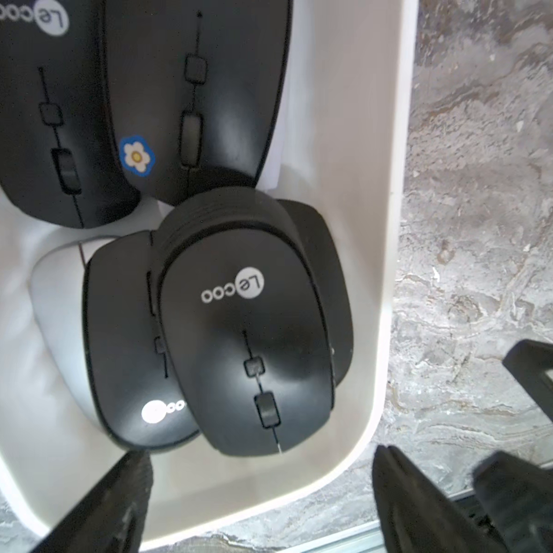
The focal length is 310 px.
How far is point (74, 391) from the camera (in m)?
0.154
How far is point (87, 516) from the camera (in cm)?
6.6
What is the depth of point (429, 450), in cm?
28.7
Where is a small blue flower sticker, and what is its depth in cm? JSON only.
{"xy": [136, 154], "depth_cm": 10.0}
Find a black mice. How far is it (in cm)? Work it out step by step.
Pixel: (194, 62)
Edges: (109, 102), (279, 102)
Size in pixels = 279 - 109 = 170 px
Physical size ~ 5.2 cm
Depth = focal length * physical size / size in pixels = 310 * 5.2 / 170 = 9.5 cm
